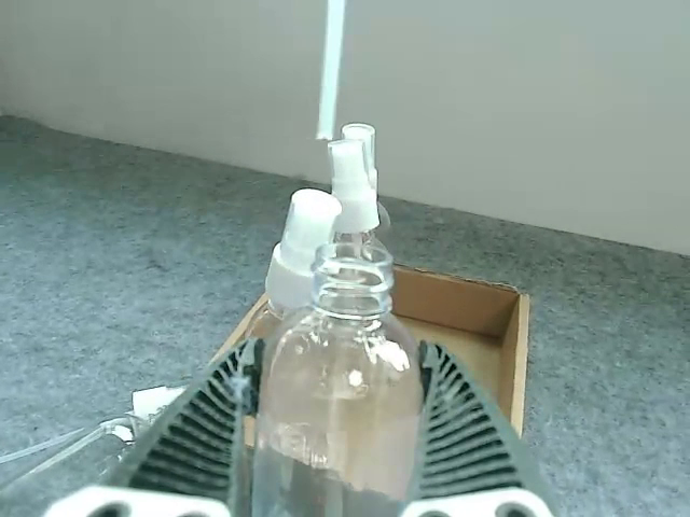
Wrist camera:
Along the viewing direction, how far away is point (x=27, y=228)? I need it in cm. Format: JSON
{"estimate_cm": 42.7}
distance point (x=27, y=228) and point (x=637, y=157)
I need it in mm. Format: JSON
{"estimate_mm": 522}
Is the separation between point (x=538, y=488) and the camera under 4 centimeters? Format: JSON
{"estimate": false}
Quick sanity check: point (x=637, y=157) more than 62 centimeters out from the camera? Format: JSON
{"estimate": false}
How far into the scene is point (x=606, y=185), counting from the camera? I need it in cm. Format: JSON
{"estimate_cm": 41.9}
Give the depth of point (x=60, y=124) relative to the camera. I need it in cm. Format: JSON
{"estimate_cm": 62.4}
